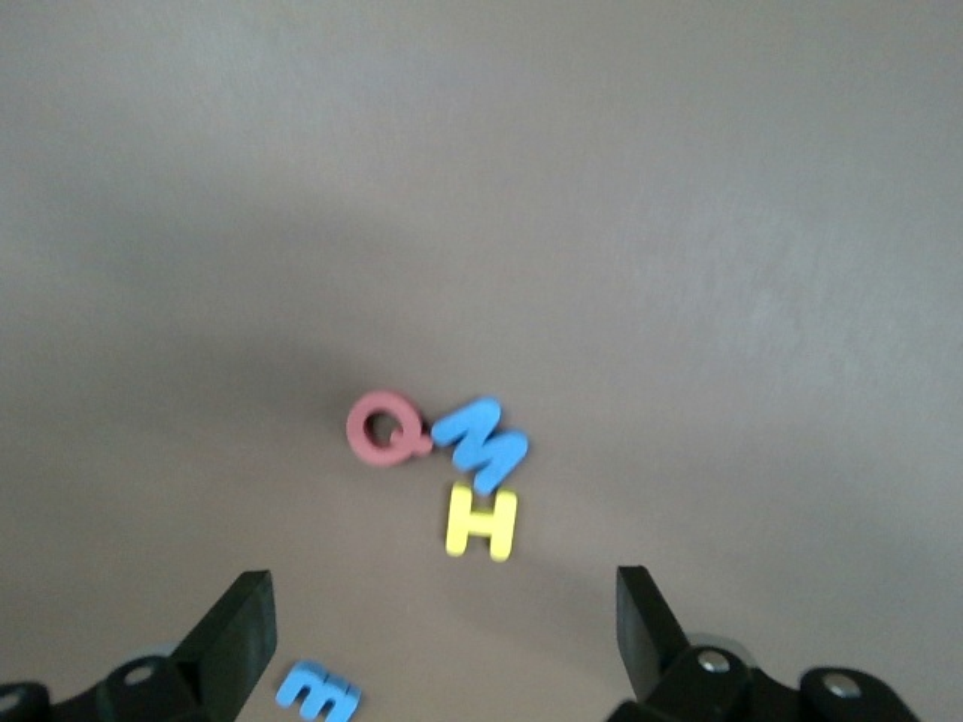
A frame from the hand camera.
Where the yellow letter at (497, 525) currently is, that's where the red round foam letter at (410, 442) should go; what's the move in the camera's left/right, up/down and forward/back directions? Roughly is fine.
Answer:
Right: 0.04 m, down: 0.04 m and forward: 0.01 m
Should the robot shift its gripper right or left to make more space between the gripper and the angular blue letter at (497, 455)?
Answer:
Left
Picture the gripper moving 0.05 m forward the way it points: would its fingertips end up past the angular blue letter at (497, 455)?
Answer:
Nope
